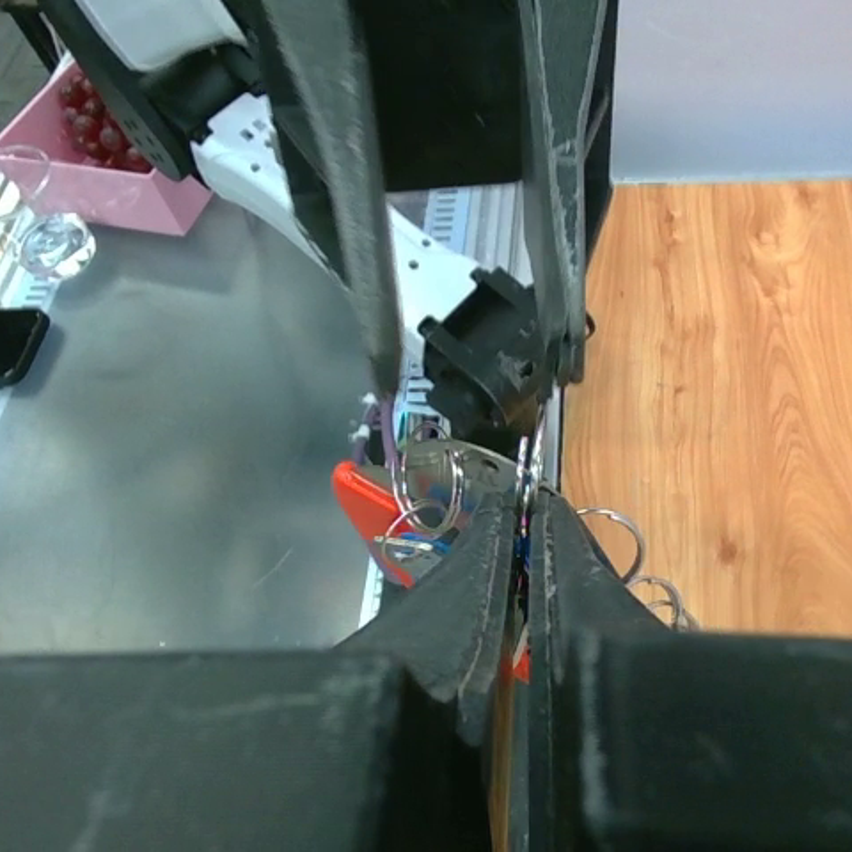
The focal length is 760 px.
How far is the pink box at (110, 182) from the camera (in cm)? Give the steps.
Physical span ≈ 17.6 cm
Edges: (27, 106), (166, 233)
Span in the image = sqrt((166 - 27)^2 + (233 - 106)^2) = 188 px
Distance = focal length * physical span / span in the image = 760 * 17.6 / 188 = 71.1 cm
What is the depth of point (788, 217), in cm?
65.1
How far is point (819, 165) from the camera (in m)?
0.721
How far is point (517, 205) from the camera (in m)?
0.687
